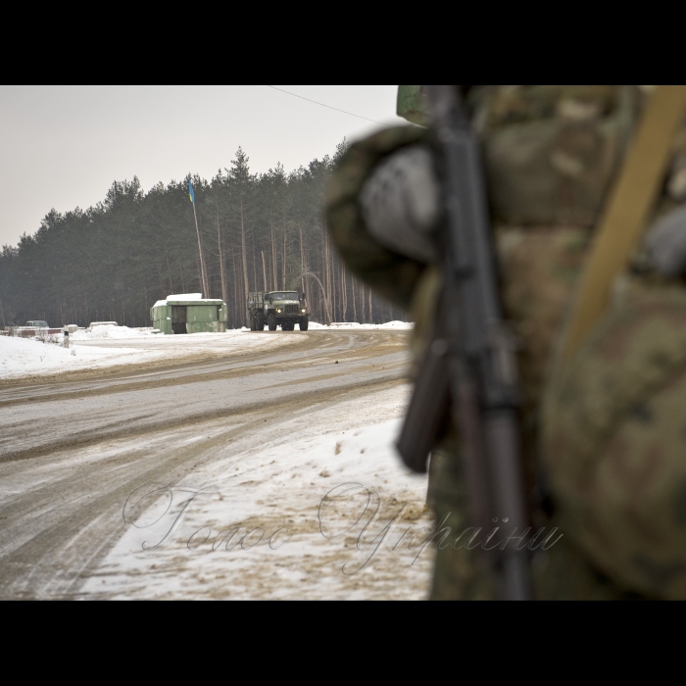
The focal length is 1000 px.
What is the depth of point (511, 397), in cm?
145.9
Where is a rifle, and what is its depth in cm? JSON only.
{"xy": [468, 352], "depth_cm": 146.2}
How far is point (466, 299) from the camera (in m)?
1.462
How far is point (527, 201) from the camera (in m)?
1.459
